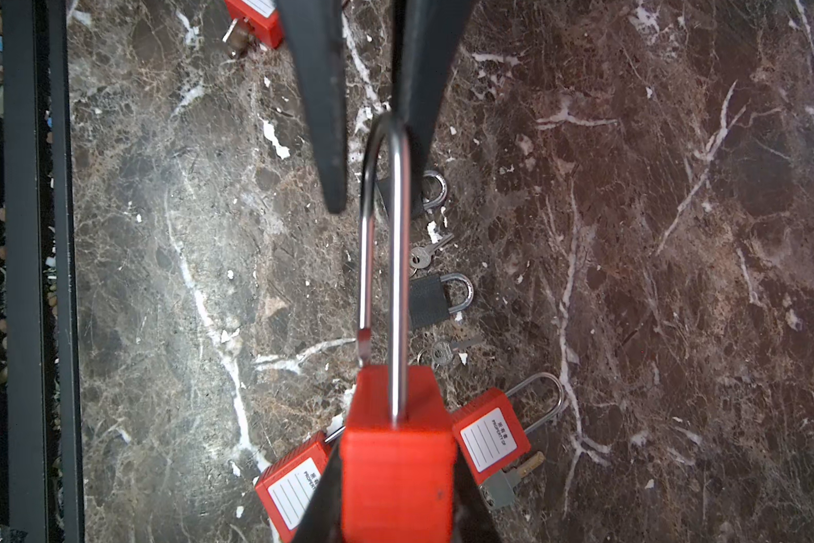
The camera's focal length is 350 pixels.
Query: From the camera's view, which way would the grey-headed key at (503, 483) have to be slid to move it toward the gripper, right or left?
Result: left
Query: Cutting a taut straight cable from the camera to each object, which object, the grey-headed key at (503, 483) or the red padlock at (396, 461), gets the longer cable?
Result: the grey-headed key
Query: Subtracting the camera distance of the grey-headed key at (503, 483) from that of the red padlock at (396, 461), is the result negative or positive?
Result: negative
